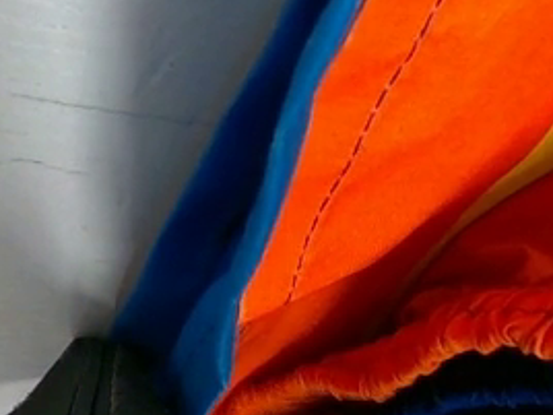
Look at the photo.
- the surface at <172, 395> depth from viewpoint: 13 cm.
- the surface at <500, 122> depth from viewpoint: 13 cm.
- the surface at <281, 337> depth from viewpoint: 15 cm.
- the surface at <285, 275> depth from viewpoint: 14 cm.
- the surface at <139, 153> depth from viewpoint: 11 cm.
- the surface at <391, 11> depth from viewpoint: 11 cm.
